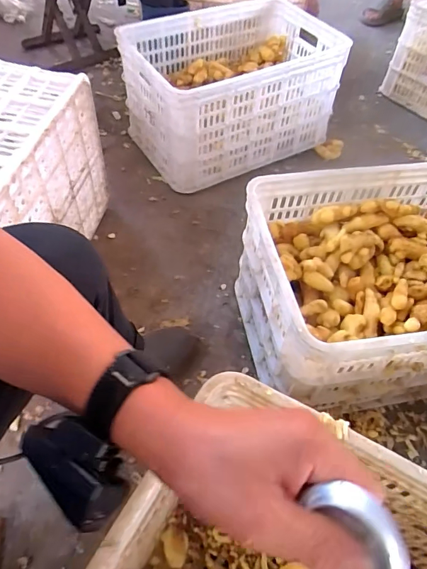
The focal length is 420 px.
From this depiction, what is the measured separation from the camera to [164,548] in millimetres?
620

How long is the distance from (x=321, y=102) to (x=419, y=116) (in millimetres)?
453

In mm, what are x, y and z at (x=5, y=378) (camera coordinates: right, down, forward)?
(-144, 66, 296)

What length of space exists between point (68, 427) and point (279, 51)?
1.300 metres

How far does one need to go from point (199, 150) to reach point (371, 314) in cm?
59.4

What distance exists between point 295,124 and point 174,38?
15.88 inches

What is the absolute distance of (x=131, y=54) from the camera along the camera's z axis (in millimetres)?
1013

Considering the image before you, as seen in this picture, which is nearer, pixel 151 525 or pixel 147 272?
pixel 151 525

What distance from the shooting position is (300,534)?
0.680 feet

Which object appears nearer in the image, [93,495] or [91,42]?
[93,495]

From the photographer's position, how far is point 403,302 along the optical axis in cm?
69.8

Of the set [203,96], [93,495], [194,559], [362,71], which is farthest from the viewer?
[362,71]

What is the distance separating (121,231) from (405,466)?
79.6 centimetres

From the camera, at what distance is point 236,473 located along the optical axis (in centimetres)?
21.7

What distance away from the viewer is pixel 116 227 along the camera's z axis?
1041mm

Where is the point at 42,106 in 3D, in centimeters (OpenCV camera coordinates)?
(-30.4, -31.7, 75.3)

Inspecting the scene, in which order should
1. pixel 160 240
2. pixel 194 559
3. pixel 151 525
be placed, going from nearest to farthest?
pixel 151 525 < pixel 194 559 < pixel 160 240

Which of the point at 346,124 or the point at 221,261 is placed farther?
the point at 346,124

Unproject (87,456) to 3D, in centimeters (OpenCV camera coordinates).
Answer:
(-7.2, 9.9, 24.2)

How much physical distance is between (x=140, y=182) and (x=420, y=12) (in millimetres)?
1023

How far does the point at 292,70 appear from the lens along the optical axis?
3.297 feet

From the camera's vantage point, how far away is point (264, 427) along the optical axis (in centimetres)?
23.4

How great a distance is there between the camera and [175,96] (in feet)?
2.973
